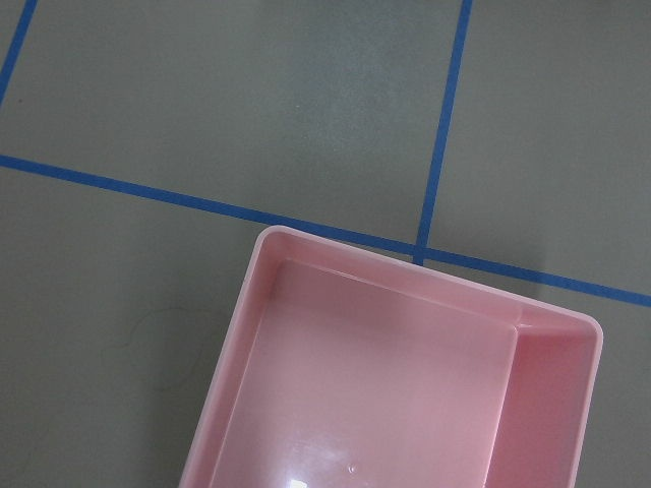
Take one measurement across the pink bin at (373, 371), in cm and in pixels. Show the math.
Physical size ≈ 24.6 cm
Edges: (221, 353), (577, 457)
Size in the image = sqrt((577 - 221)^2 + (457 - 353)^2) = 371 px
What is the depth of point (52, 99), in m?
0.429
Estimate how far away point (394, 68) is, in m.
0.450
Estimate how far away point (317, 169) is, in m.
0.432
